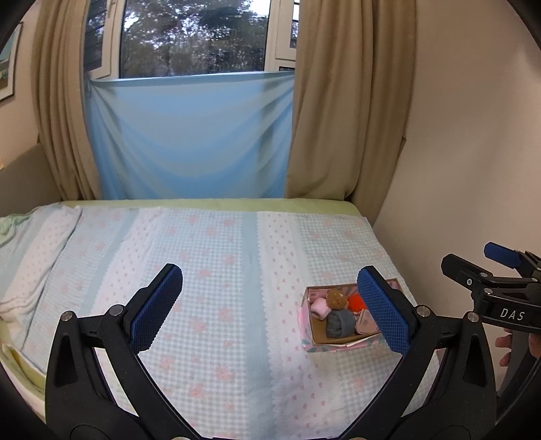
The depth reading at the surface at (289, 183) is 1.005 m.
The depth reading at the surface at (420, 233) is 0.738 m.
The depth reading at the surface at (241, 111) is 0.958 m.
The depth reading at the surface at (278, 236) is 0.861 m.
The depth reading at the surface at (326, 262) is 0.763 m.
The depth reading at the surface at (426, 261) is 0.682 m.
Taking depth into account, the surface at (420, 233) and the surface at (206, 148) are 1.122 m apart.
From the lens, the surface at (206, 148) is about 1.037 m away.
